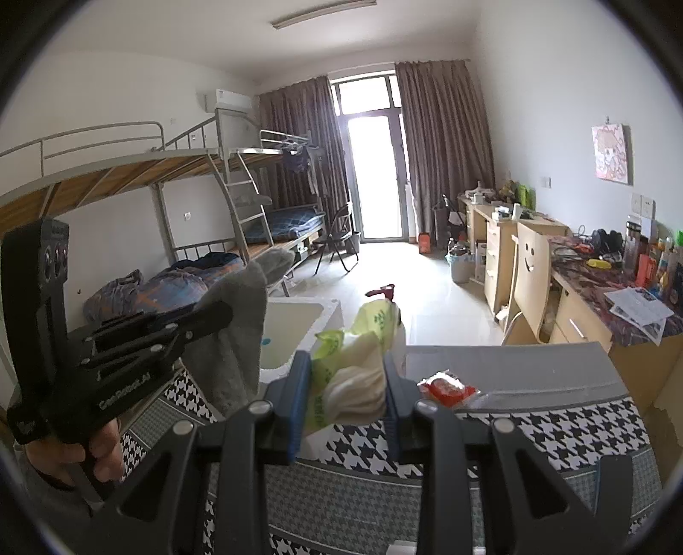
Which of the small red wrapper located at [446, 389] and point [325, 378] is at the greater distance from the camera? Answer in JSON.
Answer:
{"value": "small red wrapper located at [446, 389]"}
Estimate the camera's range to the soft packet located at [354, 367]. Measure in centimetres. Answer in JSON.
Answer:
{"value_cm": 9.0}
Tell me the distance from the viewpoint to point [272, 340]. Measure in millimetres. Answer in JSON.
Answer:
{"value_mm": 399}
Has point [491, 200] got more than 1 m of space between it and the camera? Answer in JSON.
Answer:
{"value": true}
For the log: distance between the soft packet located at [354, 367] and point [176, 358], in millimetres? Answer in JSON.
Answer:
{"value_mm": 101}
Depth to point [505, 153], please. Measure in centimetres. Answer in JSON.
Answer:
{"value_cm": 216.6}
